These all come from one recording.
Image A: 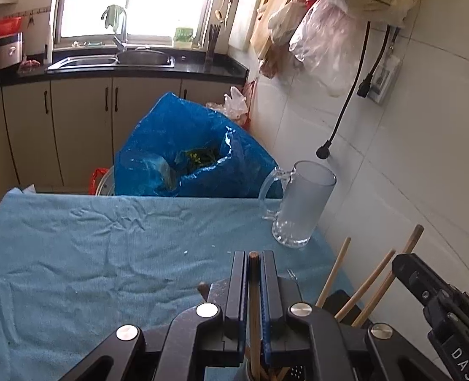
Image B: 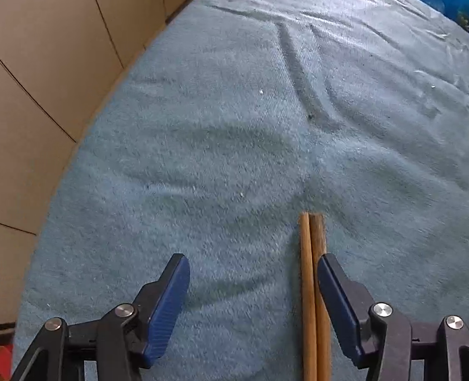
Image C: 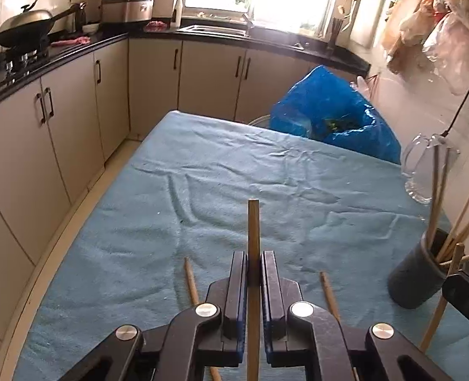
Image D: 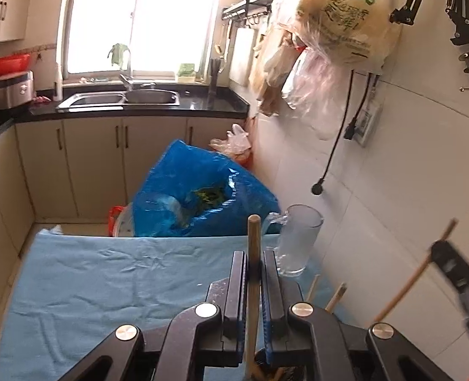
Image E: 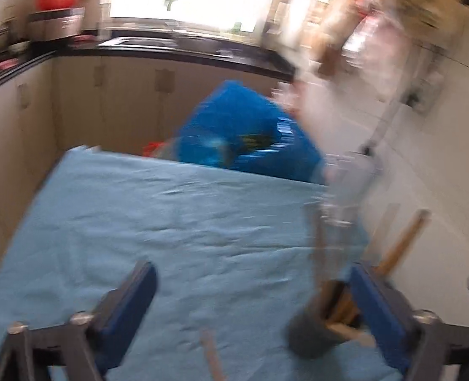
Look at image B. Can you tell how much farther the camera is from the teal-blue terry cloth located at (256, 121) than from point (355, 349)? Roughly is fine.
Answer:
Depth difference is 9 cm.
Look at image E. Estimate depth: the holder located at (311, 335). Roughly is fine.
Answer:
Estimated at 26 cm.
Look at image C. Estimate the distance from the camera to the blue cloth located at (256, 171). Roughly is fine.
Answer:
Its depth is about 47 cm.
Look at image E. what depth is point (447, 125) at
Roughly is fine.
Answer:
It's 42 cm away.
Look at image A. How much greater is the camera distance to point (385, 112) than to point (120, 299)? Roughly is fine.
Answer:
15 cm behind.
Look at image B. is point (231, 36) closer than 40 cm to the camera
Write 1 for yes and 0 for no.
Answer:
1
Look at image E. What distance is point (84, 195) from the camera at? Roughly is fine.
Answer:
Close to 43 cm.
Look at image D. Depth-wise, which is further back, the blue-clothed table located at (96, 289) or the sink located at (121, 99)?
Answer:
The sink, I'd say.
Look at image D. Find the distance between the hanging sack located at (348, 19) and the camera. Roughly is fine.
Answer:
About 38 cm.
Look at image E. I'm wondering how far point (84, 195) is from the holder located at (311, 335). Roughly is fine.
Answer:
They're about 44 cm apart.
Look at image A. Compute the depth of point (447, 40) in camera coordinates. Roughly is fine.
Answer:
Roughly 29 cm.
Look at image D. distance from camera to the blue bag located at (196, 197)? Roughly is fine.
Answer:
Looks like 88 cm.
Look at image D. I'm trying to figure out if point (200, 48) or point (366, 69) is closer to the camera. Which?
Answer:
Point (366, 69) is nearer.
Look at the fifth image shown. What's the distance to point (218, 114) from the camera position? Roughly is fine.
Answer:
That's 75 cm.
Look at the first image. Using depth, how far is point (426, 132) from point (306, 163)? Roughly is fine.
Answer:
Roughly 24 cm.
